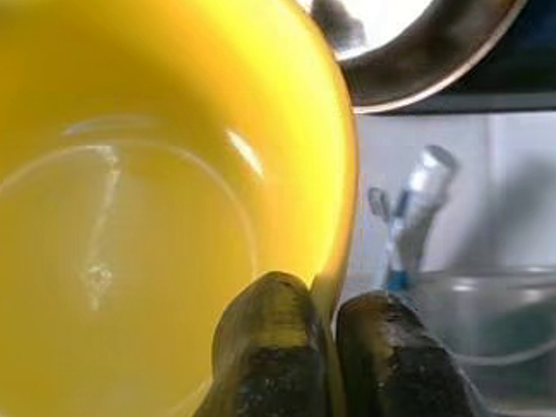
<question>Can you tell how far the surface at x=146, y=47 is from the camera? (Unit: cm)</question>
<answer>14.8 cm</answer>
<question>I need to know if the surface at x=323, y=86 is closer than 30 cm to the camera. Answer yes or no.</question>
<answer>Yes</answer>
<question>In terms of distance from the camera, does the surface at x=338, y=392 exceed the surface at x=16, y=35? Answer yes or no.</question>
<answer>No</answer>
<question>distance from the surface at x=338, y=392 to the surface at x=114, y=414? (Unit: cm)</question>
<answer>7.3 cm</answer>
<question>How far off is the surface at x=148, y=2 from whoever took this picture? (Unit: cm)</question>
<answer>14.0 cm</answer>
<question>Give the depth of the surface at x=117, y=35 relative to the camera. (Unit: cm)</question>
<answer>14.9 cm</answer>
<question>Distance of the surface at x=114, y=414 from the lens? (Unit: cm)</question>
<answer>13.8 cm</answer>
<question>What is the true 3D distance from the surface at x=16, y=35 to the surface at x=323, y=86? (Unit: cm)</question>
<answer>7.5 cm</answer>
